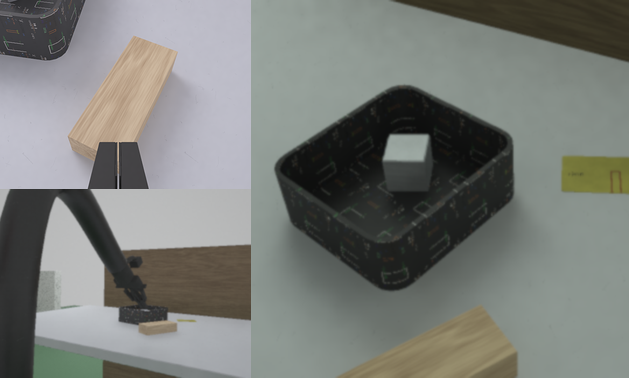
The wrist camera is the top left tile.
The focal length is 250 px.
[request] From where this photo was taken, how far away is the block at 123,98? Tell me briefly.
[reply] Maybe 23.7 centimetres.
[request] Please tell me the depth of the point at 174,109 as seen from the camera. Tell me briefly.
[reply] 27.1 centimetres or so.
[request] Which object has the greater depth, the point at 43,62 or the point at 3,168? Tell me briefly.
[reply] I'd go with the point at 43,62.
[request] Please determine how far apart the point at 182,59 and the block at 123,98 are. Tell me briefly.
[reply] Straight line: 11.2 centimetres.
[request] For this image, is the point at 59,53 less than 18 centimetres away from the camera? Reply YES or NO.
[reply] NO
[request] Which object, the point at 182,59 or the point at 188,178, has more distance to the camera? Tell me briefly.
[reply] That's the point at 182,59.
